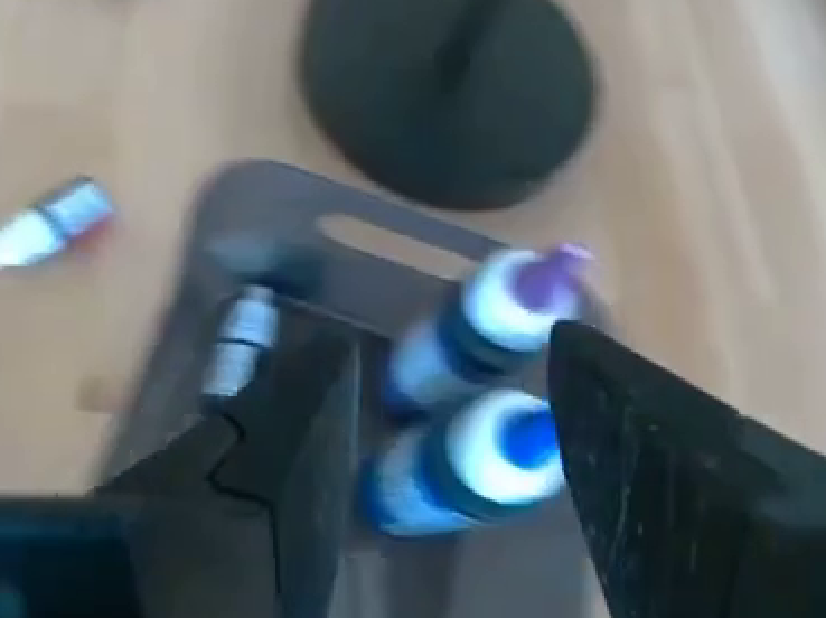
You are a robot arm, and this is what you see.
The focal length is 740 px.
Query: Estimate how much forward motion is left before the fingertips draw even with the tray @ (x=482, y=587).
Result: 10.9 cm
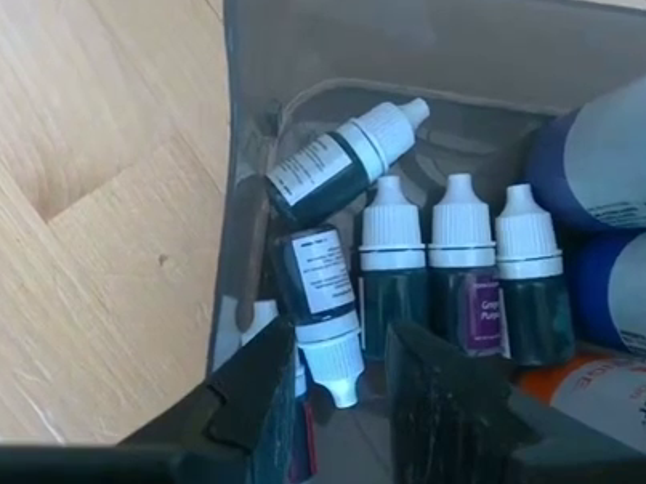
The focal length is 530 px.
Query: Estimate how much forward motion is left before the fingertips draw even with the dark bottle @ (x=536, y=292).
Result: 2.6 cm
